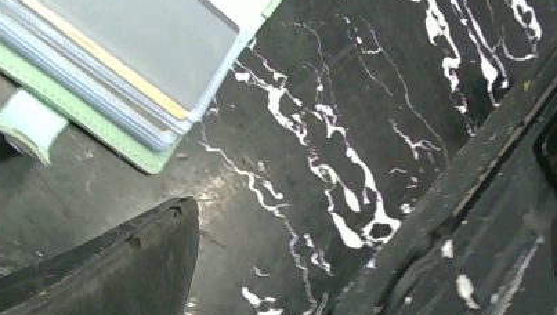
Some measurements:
pixel 542,72 distance to camera: 461 mm
viewer distance to pixel 409,250: 361 mm
proximity winner pixel 159,116 vs pixel 133,312: pixel 133,312
sensor-to-pixel 553,36 distance: 475 mm
